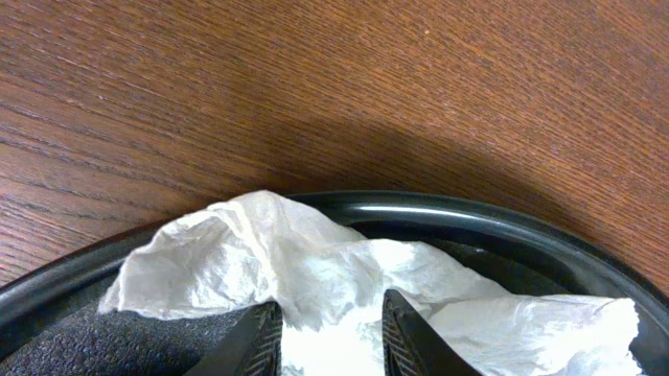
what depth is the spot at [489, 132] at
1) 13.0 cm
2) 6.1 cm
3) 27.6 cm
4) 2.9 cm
1
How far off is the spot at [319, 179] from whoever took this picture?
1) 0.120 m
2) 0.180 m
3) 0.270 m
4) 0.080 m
1
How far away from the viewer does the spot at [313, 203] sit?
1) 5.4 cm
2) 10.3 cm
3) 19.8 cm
2
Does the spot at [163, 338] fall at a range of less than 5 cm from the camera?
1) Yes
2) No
2
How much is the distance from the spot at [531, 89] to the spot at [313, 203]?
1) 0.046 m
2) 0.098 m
2
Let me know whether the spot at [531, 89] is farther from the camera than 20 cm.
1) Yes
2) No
2
